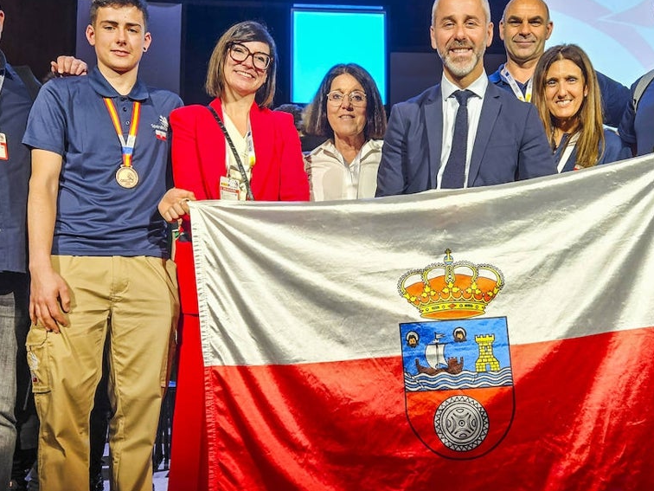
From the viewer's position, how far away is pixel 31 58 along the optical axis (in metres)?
6.19

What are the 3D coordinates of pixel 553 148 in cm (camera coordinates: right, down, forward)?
(83, -36, 272)

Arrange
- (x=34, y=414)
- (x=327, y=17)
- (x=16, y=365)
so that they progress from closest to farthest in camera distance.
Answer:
(x=16, y=365) < (x=34, y=414) < (x=327, y=17)

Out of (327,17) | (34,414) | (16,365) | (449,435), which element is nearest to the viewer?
(449,435)

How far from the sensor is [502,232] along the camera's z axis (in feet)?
7.04

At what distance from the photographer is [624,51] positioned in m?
4.95

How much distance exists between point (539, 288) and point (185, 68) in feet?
15.6

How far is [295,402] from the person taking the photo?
6.92ft

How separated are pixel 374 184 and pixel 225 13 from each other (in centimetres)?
377

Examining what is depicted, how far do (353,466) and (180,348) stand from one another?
73cm

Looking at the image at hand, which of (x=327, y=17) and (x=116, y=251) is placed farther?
(x=327, y=17)

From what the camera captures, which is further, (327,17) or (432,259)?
(327,17)

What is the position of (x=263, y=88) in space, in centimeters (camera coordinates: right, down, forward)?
(-23, -56, 265)

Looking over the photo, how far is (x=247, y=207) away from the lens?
2247 mm

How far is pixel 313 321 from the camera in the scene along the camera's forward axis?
7.10 ft

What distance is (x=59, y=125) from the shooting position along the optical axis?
2.37 meters

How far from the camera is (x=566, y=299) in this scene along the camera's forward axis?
212cm

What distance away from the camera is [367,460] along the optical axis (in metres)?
2.05

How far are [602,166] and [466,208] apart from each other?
43 cm

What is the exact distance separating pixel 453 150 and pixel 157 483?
2.63 metres

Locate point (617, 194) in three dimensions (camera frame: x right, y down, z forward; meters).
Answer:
(0.86, -0.15, 2.17)

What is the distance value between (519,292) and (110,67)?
5.05 feet

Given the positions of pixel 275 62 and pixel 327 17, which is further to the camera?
pixel 327 17
